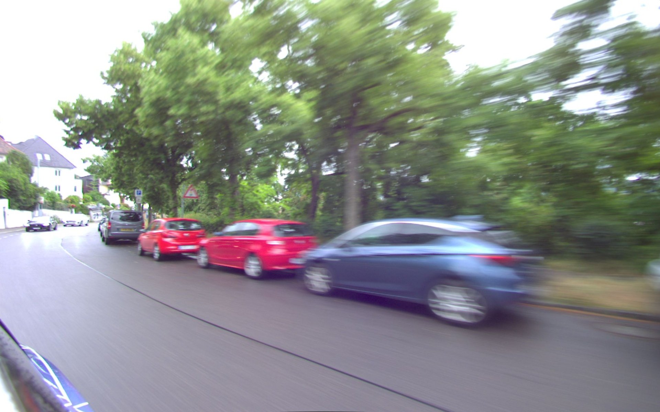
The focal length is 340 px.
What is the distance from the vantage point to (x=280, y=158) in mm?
12631

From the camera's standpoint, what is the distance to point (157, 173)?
68.2 ft

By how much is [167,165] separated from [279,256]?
45.1 feet

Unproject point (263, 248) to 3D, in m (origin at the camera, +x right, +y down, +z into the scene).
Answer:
(-1.43, 0.97, 7.94)

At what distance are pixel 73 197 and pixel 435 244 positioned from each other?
7263 cm

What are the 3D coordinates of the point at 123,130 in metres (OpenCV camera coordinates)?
(-9.89, -3.55, 16.82)

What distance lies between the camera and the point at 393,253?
519 centimetres

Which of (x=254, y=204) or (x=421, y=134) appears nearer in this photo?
(x=421, y=134)

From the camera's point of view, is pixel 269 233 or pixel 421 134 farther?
pixel 421 134

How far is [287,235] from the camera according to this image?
8.64 m

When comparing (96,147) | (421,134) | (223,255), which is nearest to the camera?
(223,255)

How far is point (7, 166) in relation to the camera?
42432 millimetres

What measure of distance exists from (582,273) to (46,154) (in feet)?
286

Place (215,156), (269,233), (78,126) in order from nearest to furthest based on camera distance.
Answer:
(269,233) < (215,156) < (78,126)

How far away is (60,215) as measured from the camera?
53.9 meters

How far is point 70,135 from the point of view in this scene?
51.1 feet

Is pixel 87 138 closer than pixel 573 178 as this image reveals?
No

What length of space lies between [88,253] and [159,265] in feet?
20.5

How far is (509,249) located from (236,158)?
1188 centimetres

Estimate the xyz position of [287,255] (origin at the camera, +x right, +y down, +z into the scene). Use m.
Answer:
(-0.86, 1.13, 7.88)

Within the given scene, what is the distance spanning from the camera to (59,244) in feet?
66.5

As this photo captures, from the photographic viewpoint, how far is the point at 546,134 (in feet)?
24.5

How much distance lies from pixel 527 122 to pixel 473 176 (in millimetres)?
3239
